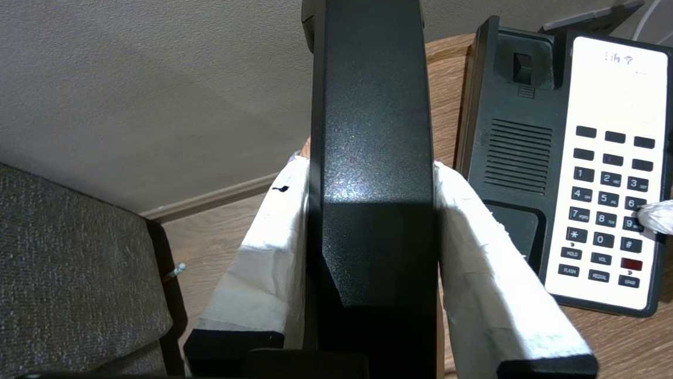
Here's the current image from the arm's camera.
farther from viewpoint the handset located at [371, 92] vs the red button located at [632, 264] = The red button.
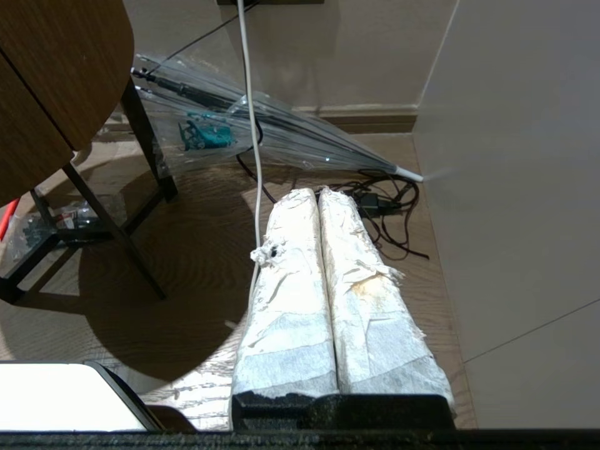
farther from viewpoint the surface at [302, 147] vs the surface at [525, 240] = The surface at [302, 147].
